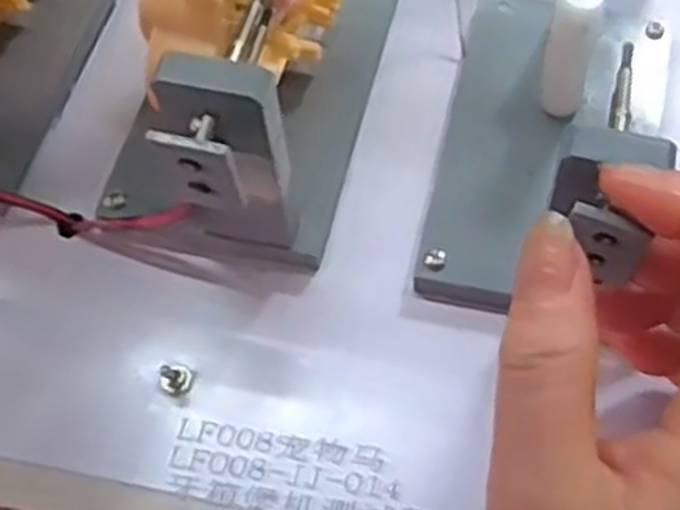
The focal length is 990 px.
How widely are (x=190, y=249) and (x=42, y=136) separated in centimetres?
6.7

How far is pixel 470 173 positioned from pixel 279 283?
0.070 meters

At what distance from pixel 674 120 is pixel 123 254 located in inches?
7.43

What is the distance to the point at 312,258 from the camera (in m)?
0.308

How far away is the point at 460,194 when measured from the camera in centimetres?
31.4

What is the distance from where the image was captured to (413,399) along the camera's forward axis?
0.289m

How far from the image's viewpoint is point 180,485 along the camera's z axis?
0.927 ft

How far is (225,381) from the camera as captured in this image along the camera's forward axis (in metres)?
0.296

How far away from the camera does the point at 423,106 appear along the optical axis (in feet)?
1.112

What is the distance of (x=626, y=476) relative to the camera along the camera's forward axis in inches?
8.35

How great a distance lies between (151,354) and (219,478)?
43 millimetres

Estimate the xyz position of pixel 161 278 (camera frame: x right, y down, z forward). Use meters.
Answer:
(-0.051, 0.007, 0.312)

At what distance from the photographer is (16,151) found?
1.098ft

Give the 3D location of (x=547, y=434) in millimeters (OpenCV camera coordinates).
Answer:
(45, 38, 211)

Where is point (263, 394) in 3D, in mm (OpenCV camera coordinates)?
(-20, 40, 294)

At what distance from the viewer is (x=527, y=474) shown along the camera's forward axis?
0.695ft
